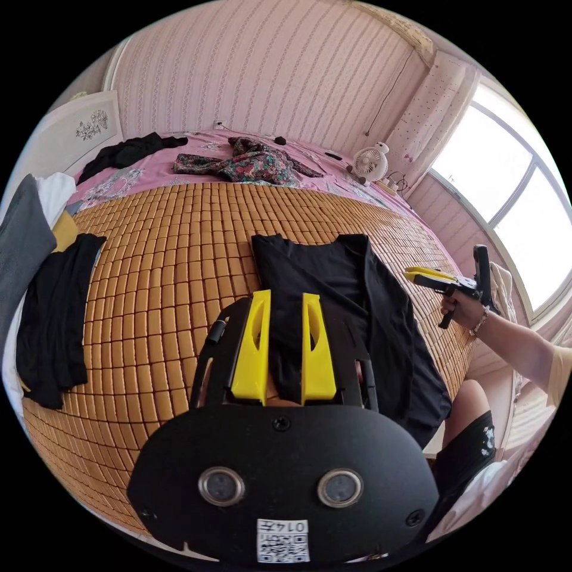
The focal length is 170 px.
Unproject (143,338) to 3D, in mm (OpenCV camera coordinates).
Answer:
(-224, 74, 195)

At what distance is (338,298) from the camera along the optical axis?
321 millimetres

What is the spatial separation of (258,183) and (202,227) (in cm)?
31.5

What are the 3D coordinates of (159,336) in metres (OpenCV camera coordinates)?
(-0.197, 0.070, 0.206)

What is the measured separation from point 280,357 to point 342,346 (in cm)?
17.5

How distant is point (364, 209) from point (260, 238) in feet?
1.974

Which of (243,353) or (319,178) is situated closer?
(243,353)

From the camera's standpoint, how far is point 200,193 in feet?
1.323

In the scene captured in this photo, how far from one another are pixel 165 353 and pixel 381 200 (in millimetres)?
1223

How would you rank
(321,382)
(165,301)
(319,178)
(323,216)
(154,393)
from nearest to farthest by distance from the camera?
(321,382) → (154,393) → (165,301) → (323,216) → (319,178)

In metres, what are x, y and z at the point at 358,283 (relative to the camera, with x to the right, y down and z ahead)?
(0.171, -0.017, 0.382)

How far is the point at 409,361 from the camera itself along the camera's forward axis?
292 mm

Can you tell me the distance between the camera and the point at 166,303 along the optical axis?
0.234 metres

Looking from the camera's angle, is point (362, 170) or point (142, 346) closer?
point (142, 346)

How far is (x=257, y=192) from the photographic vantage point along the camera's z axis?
483 millimetres

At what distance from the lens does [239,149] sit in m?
0.576

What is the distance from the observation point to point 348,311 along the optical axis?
314 millimetres

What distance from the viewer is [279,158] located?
1.770ft

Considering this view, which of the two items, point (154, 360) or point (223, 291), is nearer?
point (154, 360)

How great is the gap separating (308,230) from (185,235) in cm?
31.4

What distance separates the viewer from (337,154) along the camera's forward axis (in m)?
1.308

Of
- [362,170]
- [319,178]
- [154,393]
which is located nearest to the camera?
[154,393]

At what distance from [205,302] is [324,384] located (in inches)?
9.77
